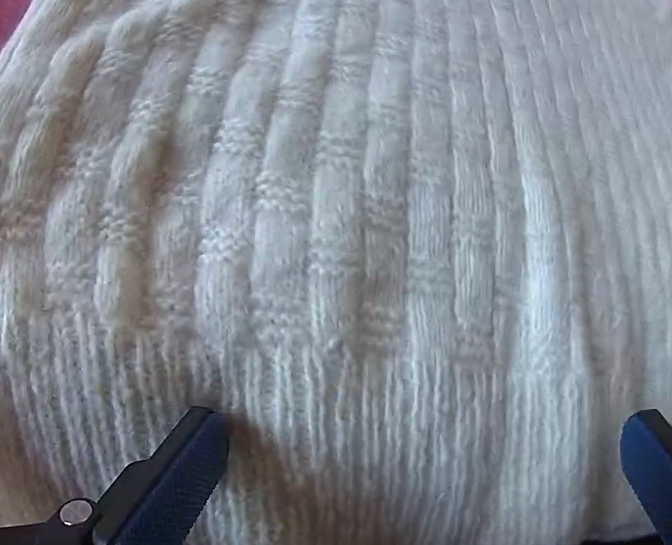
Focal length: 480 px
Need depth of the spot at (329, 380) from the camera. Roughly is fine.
I'd say 12 centimetres.

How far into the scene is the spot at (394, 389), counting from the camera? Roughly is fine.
Roughly 13 centimetres from the viewpoint.

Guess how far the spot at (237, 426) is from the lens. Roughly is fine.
Somewhere near 12 centimetres.

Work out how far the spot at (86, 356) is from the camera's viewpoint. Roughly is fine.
Around 10 centimetres.

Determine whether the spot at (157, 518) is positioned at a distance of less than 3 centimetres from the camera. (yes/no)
no

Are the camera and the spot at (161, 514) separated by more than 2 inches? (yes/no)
yes

